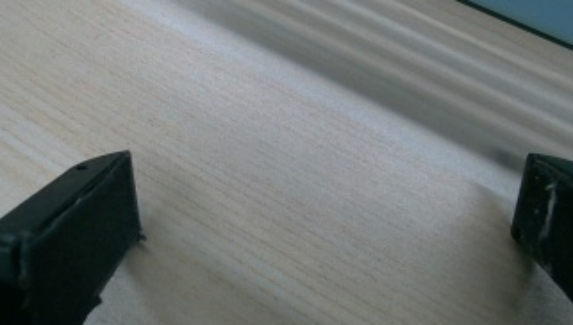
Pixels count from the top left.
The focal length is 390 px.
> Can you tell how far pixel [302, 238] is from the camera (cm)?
I'd say 9.7 cm.
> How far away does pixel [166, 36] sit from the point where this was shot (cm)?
Roughly 11.6 cm from the viewpoint.
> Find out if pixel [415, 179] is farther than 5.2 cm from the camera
yep
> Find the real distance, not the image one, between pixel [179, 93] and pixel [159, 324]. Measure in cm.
The distance is about 6.0 cm.
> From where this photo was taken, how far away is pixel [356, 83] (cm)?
Its depth is about 11.0 cm.
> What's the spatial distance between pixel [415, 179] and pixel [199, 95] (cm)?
Approximately 6.3 cm.
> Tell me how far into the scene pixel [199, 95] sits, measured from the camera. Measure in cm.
I'd say 11.0 cm.
